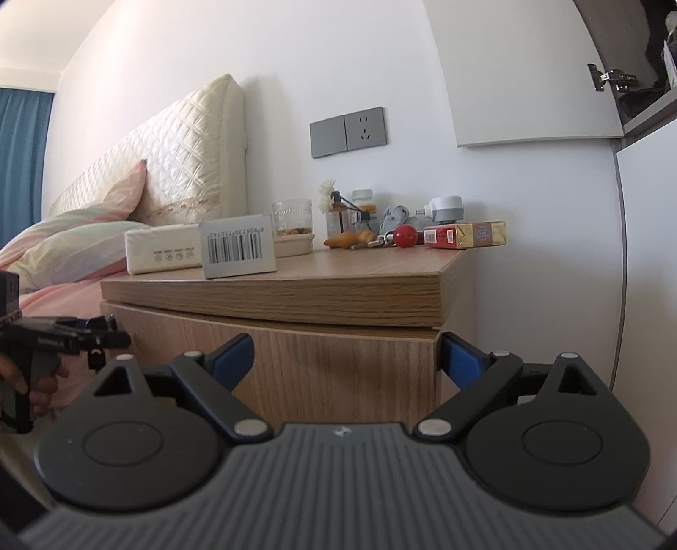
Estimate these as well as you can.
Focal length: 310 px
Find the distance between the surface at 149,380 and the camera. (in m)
0.071m
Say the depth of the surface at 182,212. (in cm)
66.9cm
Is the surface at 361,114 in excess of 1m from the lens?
no
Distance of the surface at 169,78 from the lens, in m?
0.875m
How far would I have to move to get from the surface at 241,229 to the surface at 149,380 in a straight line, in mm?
144mm
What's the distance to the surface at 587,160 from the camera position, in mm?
441mm
